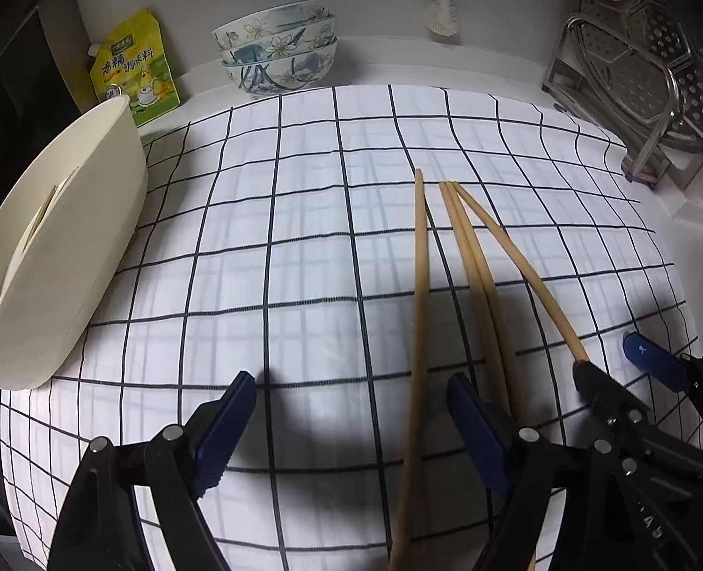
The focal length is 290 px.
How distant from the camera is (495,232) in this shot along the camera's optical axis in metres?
0.155

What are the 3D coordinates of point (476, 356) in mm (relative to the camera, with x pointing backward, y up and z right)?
(-123, -33, 59)

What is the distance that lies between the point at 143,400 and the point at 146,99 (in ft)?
1.233

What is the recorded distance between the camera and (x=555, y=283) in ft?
0.457

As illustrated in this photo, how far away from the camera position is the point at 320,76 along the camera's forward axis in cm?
22.5

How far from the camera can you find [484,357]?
0.122 meters

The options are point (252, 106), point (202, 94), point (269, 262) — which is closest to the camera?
point (269, 262)

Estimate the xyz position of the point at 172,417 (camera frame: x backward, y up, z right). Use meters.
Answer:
(-0.111, -0.064, -0.089)

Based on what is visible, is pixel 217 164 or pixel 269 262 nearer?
pixel 269 262

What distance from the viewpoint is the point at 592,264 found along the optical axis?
0.145m

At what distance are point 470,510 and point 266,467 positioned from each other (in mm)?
93

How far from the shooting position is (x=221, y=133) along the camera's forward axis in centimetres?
20.5

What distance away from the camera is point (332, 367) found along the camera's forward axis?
0.124 meters

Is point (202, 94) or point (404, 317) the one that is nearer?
point (404, 317)

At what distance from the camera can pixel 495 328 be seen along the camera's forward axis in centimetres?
12.9

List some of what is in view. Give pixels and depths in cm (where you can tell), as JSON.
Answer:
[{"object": "cream holder", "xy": [63, 247]}, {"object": "checked cloth", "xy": [305, 219], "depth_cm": 16.3}]

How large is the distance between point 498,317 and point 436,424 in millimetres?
61

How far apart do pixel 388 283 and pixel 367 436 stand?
0.074m
